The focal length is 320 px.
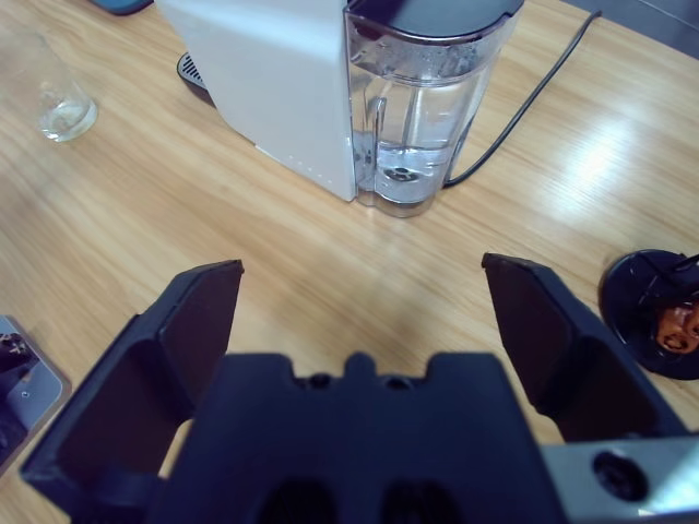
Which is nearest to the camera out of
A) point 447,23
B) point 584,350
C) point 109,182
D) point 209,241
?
point 584,350

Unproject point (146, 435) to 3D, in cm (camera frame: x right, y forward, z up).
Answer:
(-4.7, 7.1, -3.5)

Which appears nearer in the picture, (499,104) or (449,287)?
(449,287)

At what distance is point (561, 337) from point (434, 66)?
0.149 metres

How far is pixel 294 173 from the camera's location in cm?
33.2

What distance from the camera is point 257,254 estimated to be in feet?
0.981

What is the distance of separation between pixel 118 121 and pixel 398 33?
1.198 feet

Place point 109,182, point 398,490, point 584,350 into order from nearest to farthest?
point 398,490, point 584,350, point 109,182

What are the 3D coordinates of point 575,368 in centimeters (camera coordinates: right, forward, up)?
(5.1, 7.6, -2.2)

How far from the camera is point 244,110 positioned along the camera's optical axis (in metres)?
0.299

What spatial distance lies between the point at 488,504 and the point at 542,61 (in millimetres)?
485

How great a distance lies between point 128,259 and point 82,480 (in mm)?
304

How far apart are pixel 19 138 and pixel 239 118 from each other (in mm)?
284

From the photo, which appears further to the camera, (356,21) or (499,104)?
(499,104)

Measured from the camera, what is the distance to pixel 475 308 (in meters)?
0.275

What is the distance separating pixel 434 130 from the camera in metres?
0.210

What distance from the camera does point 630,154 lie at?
0.327 m

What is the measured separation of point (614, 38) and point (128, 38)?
0.626 m

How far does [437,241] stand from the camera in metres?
0.298

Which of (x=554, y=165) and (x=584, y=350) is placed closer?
(x=584, y=350)

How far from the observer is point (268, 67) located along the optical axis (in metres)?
0.224

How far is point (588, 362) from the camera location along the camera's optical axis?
0.074m

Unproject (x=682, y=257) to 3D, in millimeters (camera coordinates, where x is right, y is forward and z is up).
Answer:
(280, 274, 18)
